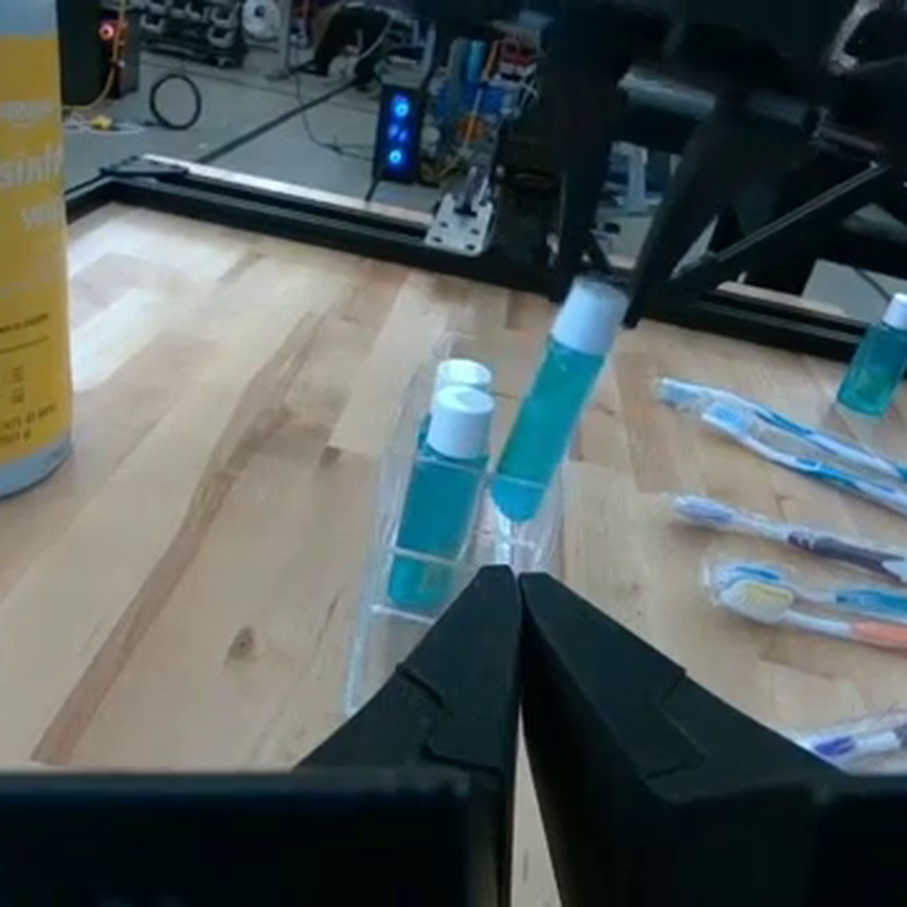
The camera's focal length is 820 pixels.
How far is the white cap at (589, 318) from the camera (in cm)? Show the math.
Actual span ≈ 2.4 cm
Opposite edges: (578, 348), (603, 282)
Span in the image = √((603 − 578)² + (348 − 282)²) = 71 px
Distance = focal length × actual span ÷ span in the image = 820 × 2.4 ÷ 71 = 27.7 cm
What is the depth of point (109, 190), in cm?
72.5
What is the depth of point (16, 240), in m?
0.314
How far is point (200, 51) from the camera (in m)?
4.643
